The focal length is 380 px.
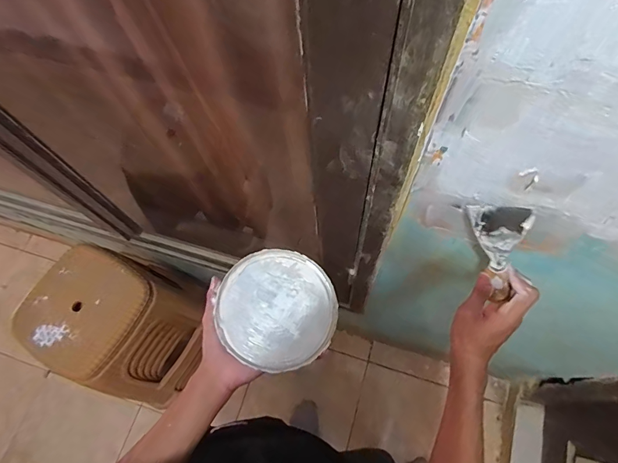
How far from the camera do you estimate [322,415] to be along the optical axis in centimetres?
139.2

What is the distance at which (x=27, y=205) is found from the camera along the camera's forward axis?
1122 mm

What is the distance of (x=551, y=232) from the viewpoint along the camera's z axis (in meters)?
0.42

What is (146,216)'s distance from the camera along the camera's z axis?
4.022 feet

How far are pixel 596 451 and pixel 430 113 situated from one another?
107.1cm

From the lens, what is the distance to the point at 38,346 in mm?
839

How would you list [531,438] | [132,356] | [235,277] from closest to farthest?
[235,277], [132,356], [531,438]

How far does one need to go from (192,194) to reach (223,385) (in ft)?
3.01

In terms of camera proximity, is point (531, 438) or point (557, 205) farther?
point (531, 438)

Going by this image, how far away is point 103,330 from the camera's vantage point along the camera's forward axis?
860mm

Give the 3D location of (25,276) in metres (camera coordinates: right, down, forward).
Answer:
(-1.163, 0.185, 1.561)

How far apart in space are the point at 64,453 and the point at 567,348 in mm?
1575

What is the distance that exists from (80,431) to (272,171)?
3.610 ft

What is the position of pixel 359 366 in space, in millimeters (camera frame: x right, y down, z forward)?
(185, 497, 1399)

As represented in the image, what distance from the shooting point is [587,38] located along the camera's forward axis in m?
0.23

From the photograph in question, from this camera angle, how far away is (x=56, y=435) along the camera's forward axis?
1.29 metres

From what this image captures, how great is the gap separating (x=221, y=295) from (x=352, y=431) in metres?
1.06

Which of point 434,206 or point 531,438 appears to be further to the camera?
point 531,438

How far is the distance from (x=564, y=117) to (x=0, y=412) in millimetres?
1810

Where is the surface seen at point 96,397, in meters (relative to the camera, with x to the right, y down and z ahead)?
(-0.736, 0.575, 1.317)

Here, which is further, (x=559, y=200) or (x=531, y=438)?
(x=531, y=438)

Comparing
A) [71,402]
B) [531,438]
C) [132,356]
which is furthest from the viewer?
[71,402]

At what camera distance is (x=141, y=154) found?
3.644ft
